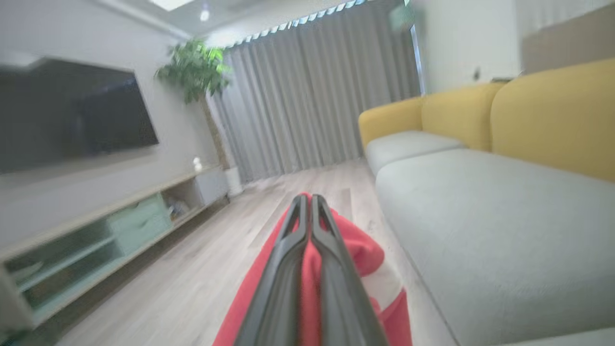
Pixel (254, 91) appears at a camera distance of 3.51 m.
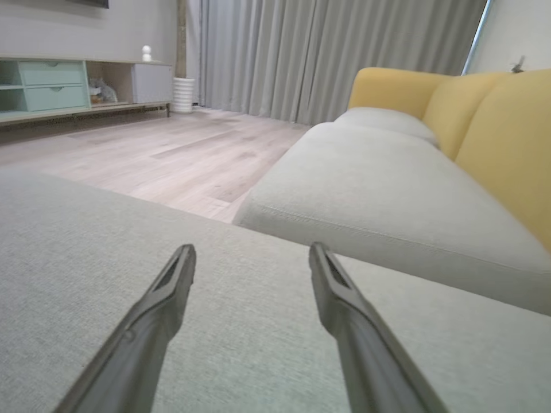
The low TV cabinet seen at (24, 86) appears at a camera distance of 1.58 m.
